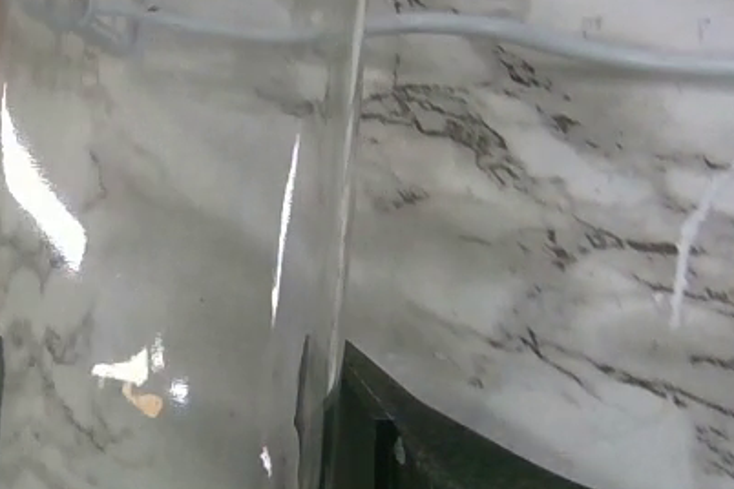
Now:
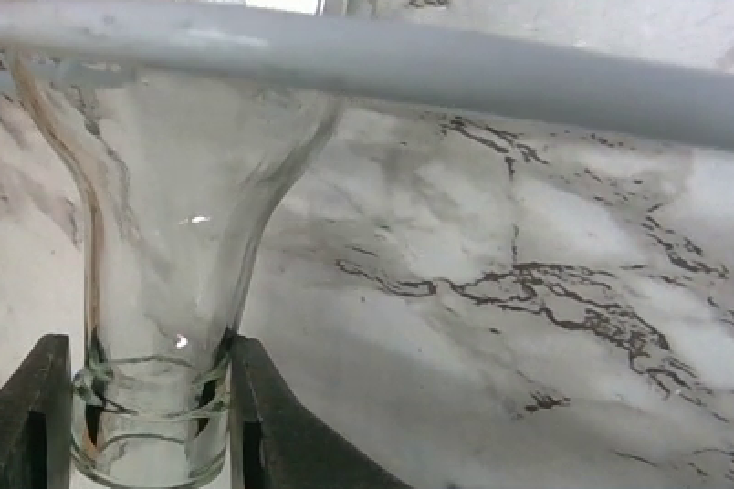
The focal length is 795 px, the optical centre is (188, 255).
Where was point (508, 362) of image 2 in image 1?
[383, 166]
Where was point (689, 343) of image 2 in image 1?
[520, 143]
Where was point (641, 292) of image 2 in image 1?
[488, 104]
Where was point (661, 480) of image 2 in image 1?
[494, 258]
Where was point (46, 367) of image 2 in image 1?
on the gripper
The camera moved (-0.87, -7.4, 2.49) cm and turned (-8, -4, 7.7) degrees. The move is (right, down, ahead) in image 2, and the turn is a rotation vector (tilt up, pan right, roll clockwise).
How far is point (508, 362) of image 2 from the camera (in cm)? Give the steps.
Match in image 1: (383, 166)
Lens distortion: small
Without the rotation = (383, 166) rotated by (8, 4, -7.7) degrees = (427, 18)
Shift in y = 18 − 362 = -344 px
Pixels from centre = 18 − 255 = -237 px
Depth = (focal length × move down − pixels from centre × move ahead) ÷ shift = (795 × (-7.4) − (-237) × 2.49) ÷ (-344) = (-5883 − (-590.13)) ÷ (-344) = -5292.87 ÷ (-344) = 15.4 cm
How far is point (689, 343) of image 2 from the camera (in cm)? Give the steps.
Match in image 1: (520, 143)
Lens distortion: small
Without the rotation = (520, 143) rotated by (8, 4, -7.7) degrees = (573, -30)
Shift in y = -30 − 343 = -373 px
Pixels from centre = -30 − 255 = -285 px
Depth = (focal length × move down − pixels from centre × move ahead) ÷ shift = (795 × (-7.4) − (-285) × 2.49) ÷ (-373) = (-5883 − (-709.65)) ÷ (-373) = -5173.35 ÷ (-373) = 13.9 cm
